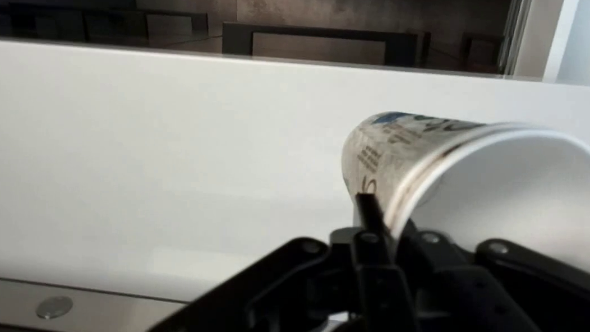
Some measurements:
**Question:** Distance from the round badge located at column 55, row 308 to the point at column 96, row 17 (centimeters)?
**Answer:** It's about 34.9cm.

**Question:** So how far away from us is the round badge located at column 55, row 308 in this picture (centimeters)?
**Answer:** It's roughly 43.2cm from the lens.

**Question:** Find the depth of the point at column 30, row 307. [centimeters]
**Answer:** 43.6cm or so.

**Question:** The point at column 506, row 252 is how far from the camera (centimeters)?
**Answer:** Looks like 11.6cm.

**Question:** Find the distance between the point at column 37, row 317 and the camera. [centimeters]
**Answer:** Around 41.9cm.

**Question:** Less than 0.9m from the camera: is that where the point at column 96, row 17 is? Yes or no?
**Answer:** Yes.

